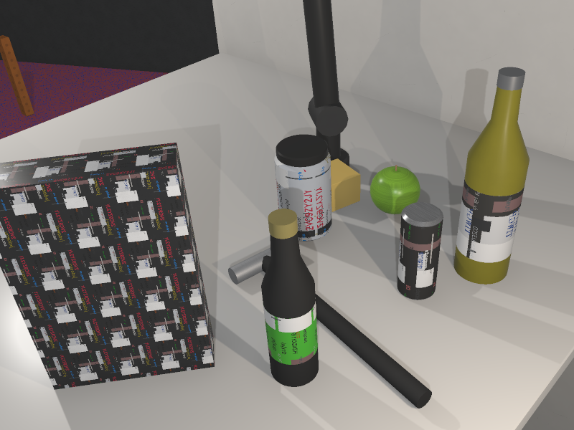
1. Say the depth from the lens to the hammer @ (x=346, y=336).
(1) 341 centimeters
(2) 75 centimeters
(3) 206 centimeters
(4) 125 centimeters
2
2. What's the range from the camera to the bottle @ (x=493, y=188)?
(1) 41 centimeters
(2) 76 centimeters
2
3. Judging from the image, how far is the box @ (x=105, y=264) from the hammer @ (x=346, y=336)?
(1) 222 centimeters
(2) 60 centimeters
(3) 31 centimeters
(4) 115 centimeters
3
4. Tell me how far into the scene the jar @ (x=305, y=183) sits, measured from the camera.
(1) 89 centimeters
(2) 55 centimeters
1
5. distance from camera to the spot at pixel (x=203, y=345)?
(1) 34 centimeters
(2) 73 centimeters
2
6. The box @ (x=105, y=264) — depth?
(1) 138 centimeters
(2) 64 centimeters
2
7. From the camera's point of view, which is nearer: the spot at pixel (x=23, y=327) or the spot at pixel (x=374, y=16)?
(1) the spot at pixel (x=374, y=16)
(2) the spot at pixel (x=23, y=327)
2
